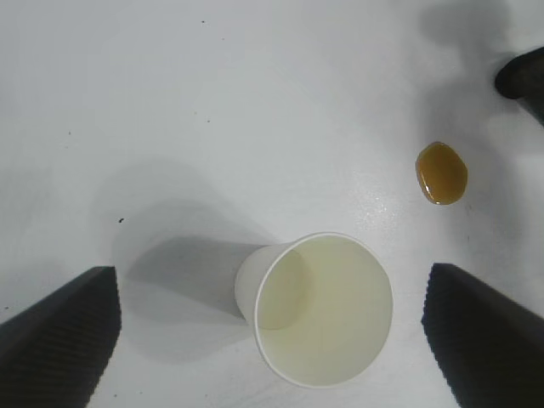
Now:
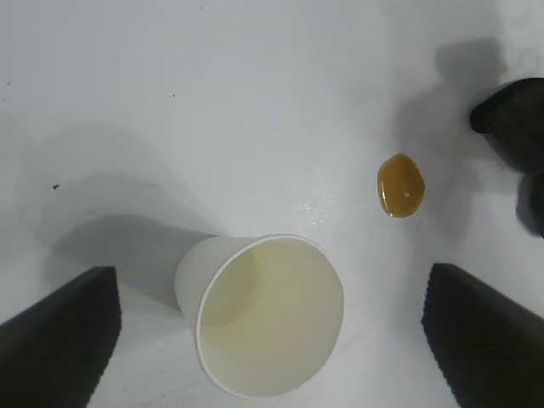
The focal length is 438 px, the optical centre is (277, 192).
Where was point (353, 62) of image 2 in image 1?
[373, 63]
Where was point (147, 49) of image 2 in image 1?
[181, 88]
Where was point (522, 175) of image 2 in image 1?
out of view
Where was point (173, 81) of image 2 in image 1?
[208, 111]
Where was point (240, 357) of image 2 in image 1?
[302, 354]
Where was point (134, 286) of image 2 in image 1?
[199, 300]
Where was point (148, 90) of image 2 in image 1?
[186, 123]
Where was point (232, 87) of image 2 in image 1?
[261, 107]
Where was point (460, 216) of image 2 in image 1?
[510, 194]
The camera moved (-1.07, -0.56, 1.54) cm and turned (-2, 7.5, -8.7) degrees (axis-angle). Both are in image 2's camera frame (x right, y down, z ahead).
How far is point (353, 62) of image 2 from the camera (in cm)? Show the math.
Same point in image 1: (373, 63)
Lens distortion: small
With the camera's turn undone = (373, 63) rotated by (2, -7.5, 8.7) degrees = (334, 61)
Disparity in x = 334 - 353 = -19 px
Pixels from centre = 334 - 277 = 57 px
Depth = (focal length * move right - pixels from centre * move ahead) / disparity = (438 * (-1.07) - 57 * 1.54) / (-19) = (-468.66 - 87.78) / (-19) = -556.44 / (-19) = 29.3 cm
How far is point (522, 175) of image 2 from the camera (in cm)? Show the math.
Same point in image 1: out of view, so can't triangulate
Depth by eye ~ 38.0 cm
